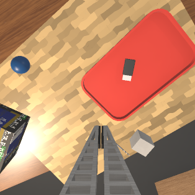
Q: What distance is the tray at pixel (152, 66) from the camera at? A rough figure will do. Reply in plain English.
A: Looking through the camera, the tray at pixel (152, 66) is about 38 cm away.
Q: please estimate depth for the ball at pixel (20, 64)
A rough figure will do. Reply in plain English.
A: The ball at pixel (20, 64) has a depth from the camera of 36 cm.
Q: Distance of the plug at pixel (128, 69) from the lens? A rough figure will do. Reply in plain English.
A: The camera sees the plug at pixel (128, 69) at a depth of 38 cm.
Q: So how far away from us is the surface at (179, 40) in this picture? A rough figure will do. Reply in plain English.
A: Relative to the camera, the surface at (179, 40) sits at a depth of 36 cm.
Q: is the camera less than 54 cm away from the block at pixel (141, 143)
Yes or no?
A: yes
